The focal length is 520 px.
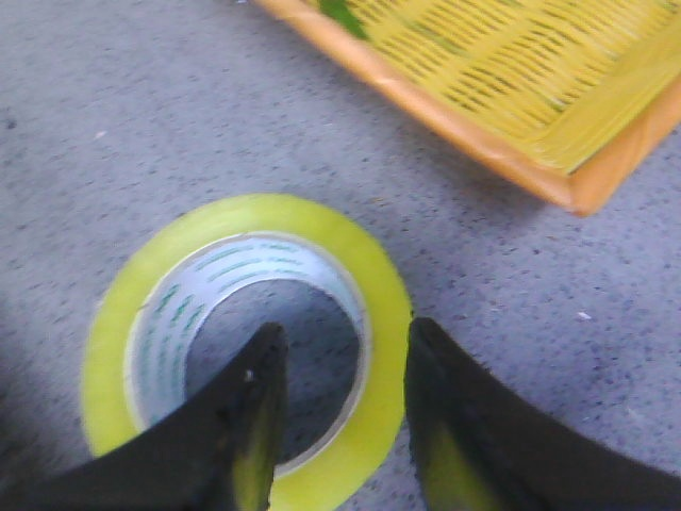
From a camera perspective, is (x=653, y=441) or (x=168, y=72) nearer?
(x=653, y=441)

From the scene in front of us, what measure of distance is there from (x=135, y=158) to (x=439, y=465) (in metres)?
0.212

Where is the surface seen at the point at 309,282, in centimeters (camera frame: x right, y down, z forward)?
(-1.4, 2.1, 22.4)

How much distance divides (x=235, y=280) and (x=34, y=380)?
0.303 feet

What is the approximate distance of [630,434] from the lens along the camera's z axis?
0.198 metres

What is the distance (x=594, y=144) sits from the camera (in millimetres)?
183

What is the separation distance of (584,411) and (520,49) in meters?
0.165

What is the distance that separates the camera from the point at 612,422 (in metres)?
0.200

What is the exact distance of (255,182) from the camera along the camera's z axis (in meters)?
0.246

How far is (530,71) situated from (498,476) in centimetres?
22.1

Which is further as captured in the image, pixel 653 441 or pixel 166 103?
pixel 166 103

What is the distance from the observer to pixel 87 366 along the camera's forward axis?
17.4cm

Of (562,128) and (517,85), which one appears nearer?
(562,128)

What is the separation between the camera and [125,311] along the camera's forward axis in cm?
18.1

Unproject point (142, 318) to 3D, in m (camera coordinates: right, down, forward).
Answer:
(-0.068, 0.029, 0.180)

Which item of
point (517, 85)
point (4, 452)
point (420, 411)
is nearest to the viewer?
point (420, 411)

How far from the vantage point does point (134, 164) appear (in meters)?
0.255

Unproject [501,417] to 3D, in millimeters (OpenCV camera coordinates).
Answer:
(22, 26, 74)

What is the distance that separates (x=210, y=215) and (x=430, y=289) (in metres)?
0.096

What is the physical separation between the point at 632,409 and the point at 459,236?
93 millimetres

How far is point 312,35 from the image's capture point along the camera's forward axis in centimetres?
19.6

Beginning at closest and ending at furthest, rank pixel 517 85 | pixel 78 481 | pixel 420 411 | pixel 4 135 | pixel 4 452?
pixel 78 481, pixel 420 411, pixel 4 452, pixel 517 85, pixel 4 135

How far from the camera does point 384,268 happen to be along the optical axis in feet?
0.587
